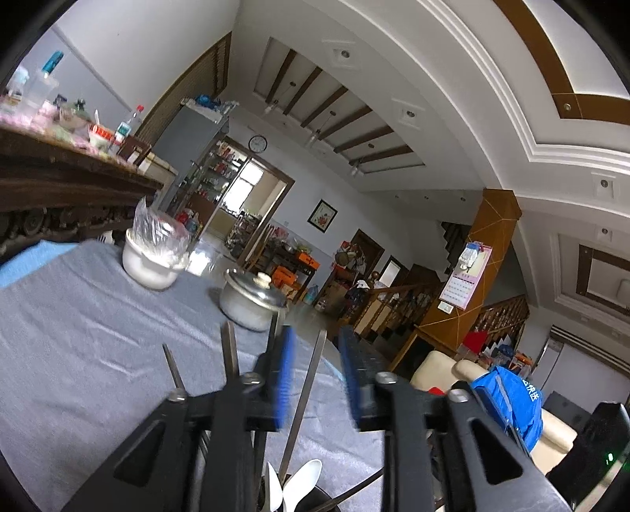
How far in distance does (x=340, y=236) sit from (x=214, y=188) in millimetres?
2867

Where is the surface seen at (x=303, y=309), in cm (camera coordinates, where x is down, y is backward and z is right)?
(70.0, -430.2, -20.2)

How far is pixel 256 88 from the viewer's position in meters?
3.12

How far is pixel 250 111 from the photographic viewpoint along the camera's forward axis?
3.92 meters

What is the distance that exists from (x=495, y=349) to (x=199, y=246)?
5497 mm

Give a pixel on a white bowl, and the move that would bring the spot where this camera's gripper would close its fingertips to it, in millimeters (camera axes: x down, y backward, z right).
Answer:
[152,264], offset (-47, -302, -347)

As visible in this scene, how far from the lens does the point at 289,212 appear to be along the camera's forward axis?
15.878 ft

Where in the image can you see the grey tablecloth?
[79,335]

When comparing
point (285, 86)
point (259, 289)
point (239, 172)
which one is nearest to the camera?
point (259, 289)

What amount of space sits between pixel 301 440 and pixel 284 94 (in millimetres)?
4057

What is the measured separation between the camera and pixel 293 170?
465.5 centimetres

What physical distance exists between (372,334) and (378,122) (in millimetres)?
3056

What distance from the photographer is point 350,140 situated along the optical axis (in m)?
3.50

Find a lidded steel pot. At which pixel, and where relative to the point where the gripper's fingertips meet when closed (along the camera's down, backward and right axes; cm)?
(252, 299), offset (4.0, -46.7, -15.7)

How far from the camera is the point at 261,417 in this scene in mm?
62

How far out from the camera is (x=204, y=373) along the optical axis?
341 mm

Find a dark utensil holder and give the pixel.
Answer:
(323, 497)

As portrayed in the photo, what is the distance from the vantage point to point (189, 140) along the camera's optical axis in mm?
2323

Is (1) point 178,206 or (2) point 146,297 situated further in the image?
(1) point 178,206

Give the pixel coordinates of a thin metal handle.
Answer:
[305,398]

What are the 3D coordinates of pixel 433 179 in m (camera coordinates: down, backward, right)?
(-1.303, -3.005, 1.713)

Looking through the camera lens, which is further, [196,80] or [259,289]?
[196,80]
